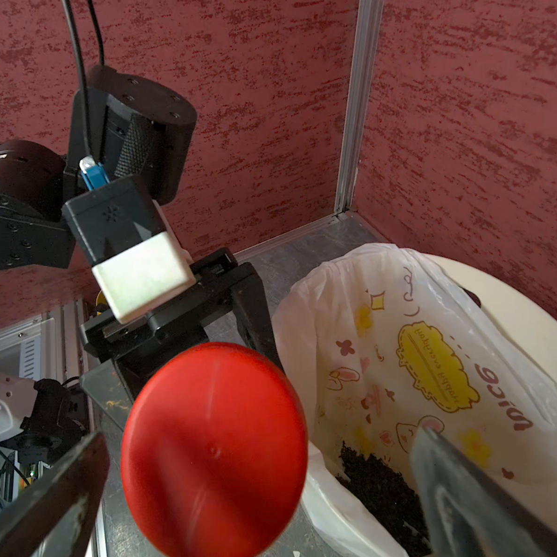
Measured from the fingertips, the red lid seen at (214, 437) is 19 millimeters away.
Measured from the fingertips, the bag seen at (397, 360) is 335 millimeters away.
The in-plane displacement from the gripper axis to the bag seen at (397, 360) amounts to 168 millimeters right and 169 millimeters down.
